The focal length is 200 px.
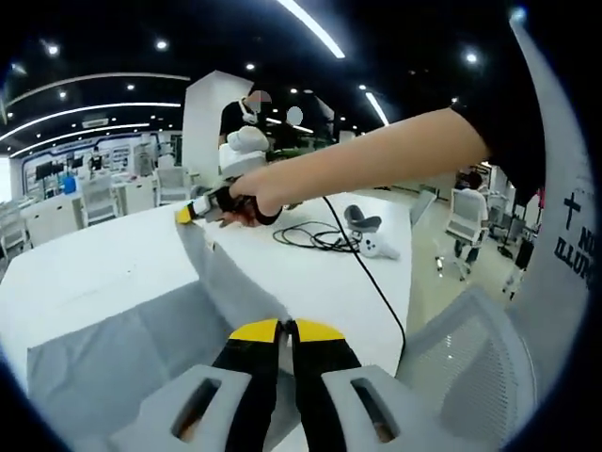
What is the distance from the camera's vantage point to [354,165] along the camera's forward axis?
0.183 metres

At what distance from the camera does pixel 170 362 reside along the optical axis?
202 mm

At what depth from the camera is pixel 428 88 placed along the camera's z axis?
2552 millimetres

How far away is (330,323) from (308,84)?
450.7 cm

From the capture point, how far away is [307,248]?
62.6 cm

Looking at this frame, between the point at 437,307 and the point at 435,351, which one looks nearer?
the point at 435,351

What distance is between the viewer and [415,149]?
152 millimetres

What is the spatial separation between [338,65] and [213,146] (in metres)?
2.682

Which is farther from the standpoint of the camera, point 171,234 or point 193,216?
point 171,234

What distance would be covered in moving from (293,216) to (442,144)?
81.4 centimetres

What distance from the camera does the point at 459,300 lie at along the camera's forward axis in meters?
0.210

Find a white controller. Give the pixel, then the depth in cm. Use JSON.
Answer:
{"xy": [381, 247], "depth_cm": 57.8}

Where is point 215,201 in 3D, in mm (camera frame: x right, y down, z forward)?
(-118, -40, 280)

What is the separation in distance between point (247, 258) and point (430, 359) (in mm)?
484

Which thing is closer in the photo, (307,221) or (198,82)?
(307,221)

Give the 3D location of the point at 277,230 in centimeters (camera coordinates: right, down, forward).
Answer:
(-6.5, 0.5, 74.8)

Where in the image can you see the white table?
(85, 273)

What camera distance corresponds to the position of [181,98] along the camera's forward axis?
11.872 feet

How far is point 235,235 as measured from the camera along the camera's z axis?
0.665 metres

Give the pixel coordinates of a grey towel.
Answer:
[122, 358]

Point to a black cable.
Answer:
(320, 237)

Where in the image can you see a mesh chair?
(470, 367)
